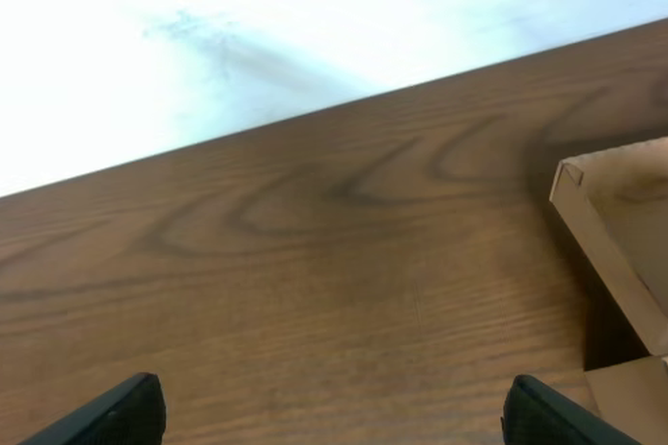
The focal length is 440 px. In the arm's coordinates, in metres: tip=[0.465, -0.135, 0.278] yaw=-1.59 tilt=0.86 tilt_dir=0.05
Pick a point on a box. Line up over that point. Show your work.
Box: pixel (655, 200)
Where the gripper would land: (355, 422)
Gap right in the image ≈ 0.228 m
Gap up in the image ≈ 0.151 m
Image right, in the arm's axes = (cos(yaw), sin(yaw)) = (cos(-1.59), sin(-1.59)) = (-0.019, -1.000)
Image up, in the arm's axes = (-sin(yaw), cos(yaw)) = (1.000, -0.019)
Move = gap right * image right + gap up * image up = 0.228 * (-0.019, -1.000) + 0.151 * (1.000, -0.019) = (0.147, -0.231) m
Target = tip + move = (0.465, -0.135) + (0.147, -0.231) = (0.612, -0.366) m
Distance to move = sqrt(0.147^2 + (-0.231)^2) = 0.274 m
Already lined up (within 0.02 m)? 0.274 >= 0.02, so no
